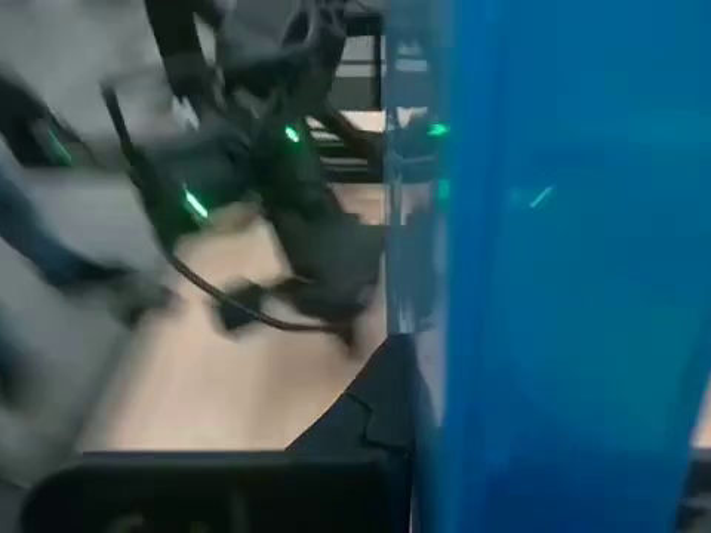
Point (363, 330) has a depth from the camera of 41.4 centimeters.
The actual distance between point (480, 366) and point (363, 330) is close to 36.7 centimeters.
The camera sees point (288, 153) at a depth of 33.7 centimeters.
